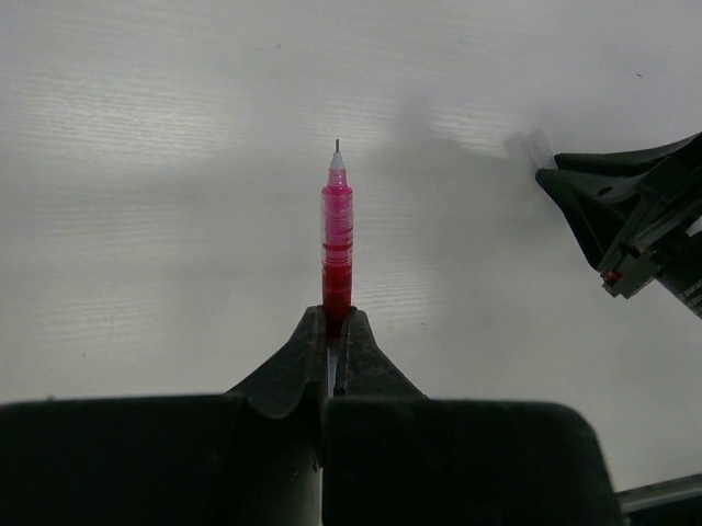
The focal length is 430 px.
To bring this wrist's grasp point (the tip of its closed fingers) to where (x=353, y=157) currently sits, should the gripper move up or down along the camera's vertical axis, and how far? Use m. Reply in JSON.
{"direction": "up", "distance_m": 0.086}

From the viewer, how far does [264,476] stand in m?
0.050

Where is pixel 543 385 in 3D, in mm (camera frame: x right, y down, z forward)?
(161, 98, 362)

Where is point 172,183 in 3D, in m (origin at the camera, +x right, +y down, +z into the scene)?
(-0.103, -0.048, 0.241)

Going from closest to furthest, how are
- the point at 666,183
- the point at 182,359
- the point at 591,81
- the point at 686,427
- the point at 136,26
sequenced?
the point at 666,183, the point at 136,26, the point at 182,359, the point at 591,81, the point at 686,427

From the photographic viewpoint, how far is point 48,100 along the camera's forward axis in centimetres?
21.6

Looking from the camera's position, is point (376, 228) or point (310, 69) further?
point (376, 228)

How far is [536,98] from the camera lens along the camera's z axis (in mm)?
297

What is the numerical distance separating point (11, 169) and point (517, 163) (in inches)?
12.01

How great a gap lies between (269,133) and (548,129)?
19.8 cm

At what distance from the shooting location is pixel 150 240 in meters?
0.245

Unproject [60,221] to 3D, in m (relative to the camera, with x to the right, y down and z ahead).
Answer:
(-0.158, -0.026, 0.229)

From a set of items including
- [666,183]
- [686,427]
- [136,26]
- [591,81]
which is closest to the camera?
[666,183]

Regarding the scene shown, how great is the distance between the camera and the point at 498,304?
0.328 metres

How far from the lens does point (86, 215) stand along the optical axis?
0.762ft

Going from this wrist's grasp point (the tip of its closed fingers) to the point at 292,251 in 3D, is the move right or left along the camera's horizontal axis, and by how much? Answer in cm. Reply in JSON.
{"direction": "left", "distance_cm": 3.3}

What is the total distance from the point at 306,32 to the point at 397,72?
0.196 feet

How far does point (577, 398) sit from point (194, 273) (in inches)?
13.28

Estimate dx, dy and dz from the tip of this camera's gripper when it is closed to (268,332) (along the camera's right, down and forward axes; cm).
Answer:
(-5.0, 2.5, 12.9)

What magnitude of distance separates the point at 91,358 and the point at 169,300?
0.056 m

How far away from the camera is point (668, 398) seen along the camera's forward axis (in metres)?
0.415

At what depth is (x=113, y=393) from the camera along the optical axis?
25.9 cm

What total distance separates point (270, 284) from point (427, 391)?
0.148 meters

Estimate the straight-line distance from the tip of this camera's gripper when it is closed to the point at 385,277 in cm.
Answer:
14.8

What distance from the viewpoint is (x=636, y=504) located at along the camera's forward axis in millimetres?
429

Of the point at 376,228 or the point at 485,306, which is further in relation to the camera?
the point at 485,306

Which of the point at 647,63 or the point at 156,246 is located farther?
the point at 647,63
